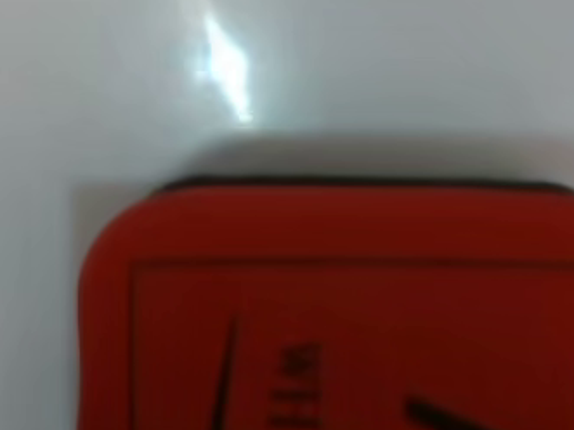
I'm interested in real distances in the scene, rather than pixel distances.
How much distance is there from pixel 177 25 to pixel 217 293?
3.0cm

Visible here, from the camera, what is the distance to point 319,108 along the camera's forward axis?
0.346 feet

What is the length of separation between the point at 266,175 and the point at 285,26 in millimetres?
15

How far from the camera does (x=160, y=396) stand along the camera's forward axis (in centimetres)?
9.0

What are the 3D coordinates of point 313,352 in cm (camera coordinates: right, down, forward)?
(0.2, 1.2, 8.9)

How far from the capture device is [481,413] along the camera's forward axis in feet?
0.293

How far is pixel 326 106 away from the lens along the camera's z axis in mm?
106

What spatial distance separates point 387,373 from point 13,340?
43mm

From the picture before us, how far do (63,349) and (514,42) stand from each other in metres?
0.056

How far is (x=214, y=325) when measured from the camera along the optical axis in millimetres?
90

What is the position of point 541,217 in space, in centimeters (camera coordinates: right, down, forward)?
(2.2, 0.0, 8.9)

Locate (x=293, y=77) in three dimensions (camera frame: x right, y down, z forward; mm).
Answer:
(1, -14, 105)

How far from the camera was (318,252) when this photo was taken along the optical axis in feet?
0.292

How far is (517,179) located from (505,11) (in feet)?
0.054

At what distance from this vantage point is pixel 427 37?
104 millimetres

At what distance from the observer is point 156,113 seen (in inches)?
4.19

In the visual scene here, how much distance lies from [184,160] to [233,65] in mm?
11

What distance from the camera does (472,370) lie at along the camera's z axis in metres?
0.089
